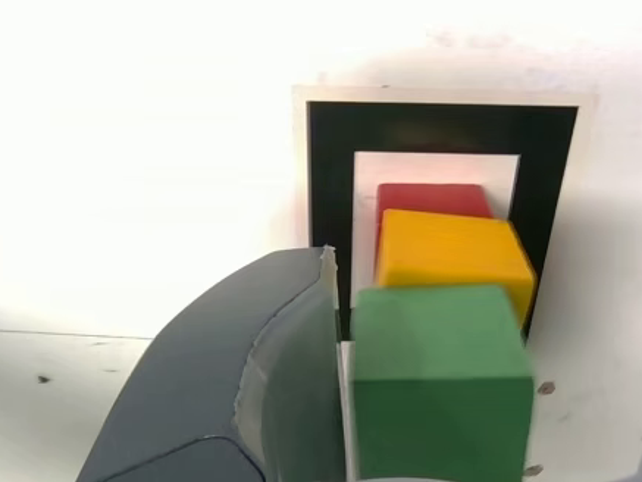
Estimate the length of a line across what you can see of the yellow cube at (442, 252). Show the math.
True size ≈ 4.7 cm
Opposite edges: (381, 236), (535, 278)
Size in the image = √((535 - 381)² + (278 - 236)²) = 160 px
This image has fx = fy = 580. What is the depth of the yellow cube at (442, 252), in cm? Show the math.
Distance from the camera = focal length × true size / size in the image = 580 × 4.7 / 160 = 17.0 cm
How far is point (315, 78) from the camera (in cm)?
20.5
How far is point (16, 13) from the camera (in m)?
0.201
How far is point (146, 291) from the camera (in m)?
0.259
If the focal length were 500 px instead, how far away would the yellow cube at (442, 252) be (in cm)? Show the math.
Distance from the camera = focal length × true size / size in the image = 500 × 4.7 / 160 = 14.7 cm
